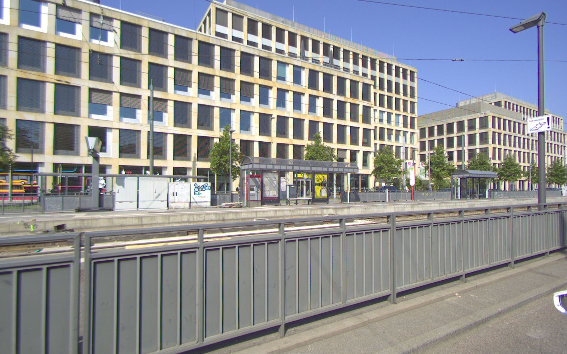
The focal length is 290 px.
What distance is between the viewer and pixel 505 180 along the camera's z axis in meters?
62.1

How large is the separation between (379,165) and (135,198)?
34514mm

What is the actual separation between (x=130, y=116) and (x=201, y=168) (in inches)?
474

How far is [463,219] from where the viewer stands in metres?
10.0

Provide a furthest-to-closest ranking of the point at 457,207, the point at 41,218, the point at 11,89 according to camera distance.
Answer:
the point at 11,89 > the point at 457,207 > the point at 41,218

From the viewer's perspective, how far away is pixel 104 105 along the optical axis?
30145mm

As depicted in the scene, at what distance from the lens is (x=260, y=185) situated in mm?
18903

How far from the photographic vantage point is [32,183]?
2715 centimetres

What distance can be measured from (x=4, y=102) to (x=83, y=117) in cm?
590

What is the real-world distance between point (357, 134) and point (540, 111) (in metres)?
43.7

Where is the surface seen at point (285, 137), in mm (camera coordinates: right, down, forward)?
(4, -5741, 41082)

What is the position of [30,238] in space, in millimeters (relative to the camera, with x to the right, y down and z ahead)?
(-7958, 1773, 9080)

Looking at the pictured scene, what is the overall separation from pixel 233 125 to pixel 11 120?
2120 cm

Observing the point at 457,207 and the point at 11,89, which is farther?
the point at 11,89

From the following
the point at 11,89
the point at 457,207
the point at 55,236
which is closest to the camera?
the point at 55,236

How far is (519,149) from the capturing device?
260 ft

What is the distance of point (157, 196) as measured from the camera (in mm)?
15778

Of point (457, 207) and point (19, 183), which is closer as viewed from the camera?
point (457, 207)

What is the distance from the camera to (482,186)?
32.5m

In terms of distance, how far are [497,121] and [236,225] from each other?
281ft

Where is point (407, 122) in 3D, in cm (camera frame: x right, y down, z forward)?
(3018, -1341, 7205)

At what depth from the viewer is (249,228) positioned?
11.3m

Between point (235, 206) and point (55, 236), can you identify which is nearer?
point (55, 236)
